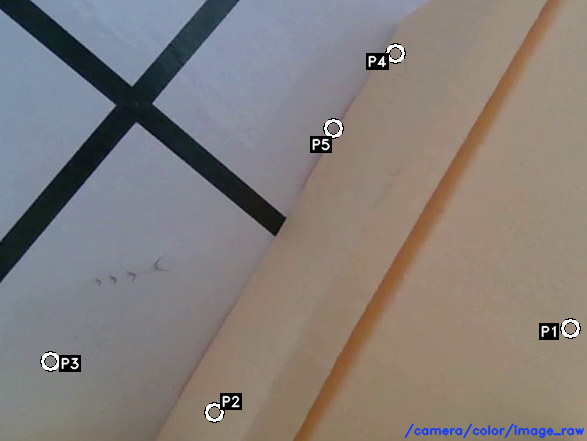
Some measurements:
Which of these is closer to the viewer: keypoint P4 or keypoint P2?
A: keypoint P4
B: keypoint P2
B: keypoint P2
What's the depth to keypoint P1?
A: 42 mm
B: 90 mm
B: 90 mm
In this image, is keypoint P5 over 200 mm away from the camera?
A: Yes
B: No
B: No
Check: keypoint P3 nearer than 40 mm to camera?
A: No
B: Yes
A: No
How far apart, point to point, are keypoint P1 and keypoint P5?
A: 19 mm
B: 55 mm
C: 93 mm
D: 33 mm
B: 55 mm
